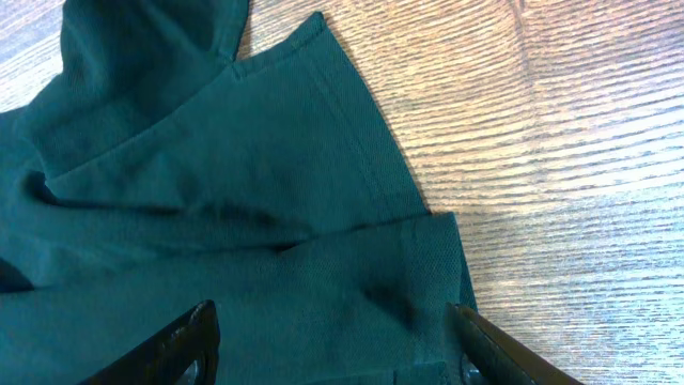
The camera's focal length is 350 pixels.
[INFO] the cloth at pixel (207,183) horizontal side vs hand: left
[INFO] the cloth forward separation from the fingertips along the gripper's axis: 9 centimetres
